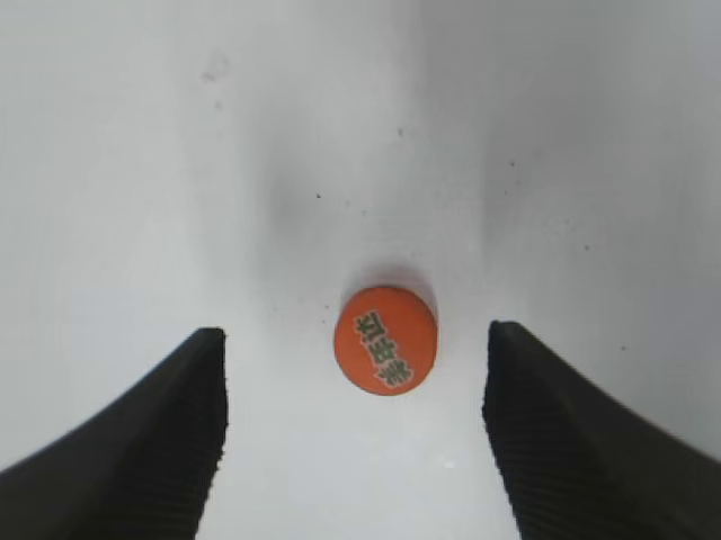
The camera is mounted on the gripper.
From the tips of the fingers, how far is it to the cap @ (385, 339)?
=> 16 millimetres away.
